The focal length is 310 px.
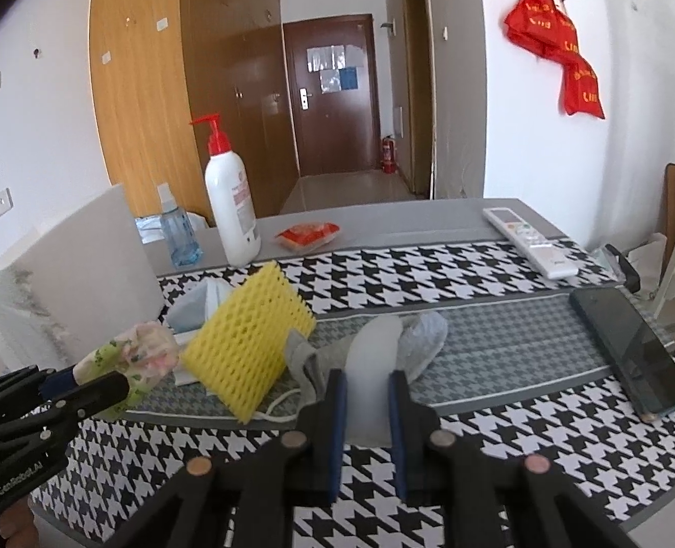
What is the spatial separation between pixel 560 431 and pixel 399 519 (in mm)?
123

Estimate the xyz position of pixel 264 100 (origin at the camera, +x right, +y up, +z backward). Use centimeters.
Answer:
(-65.0, 148.4, -232.3)

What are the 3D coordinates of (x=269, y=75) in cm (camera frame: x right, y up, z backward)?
(-67.4, 187.0, -246.9)

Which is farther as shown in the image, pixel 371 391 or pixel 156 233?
pixel 156 233

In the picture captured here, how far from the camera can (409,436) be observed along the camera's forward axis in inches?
3.02

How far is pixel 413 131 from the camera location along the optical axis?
2482 mm

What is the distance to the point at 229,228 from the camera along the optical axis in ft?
1.217

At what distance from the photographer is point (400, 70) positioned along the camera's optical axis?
2.520 meters

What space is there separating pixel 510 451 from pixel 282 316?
191 millimetres

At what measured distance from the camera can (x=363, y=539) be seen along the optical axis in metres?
0.123

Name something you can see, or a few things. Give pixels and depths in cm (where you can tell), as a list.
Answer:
- small orange-red wrapped packet [307, 234]: 40.0 cm
- bright yellow foam net sleeve [248, 342]
- black-and-white houndstooth tablecloth [494, 278]: 30.9 cm
- red nozzle [219, 141]: 33.6 cm

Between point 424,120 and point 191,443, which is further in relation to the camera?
point 424,120

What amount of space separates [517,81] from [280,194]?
227.3 cm

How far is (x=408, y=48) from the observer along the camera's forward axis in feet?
6.824

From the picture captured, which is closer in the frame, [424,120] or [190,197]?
[190,197]

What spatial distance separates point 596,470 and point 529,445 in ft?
0.181

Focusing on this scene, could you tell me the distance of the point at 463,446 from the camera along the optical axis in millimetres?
68

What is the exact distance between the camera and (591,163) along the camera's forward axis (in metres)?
1.086
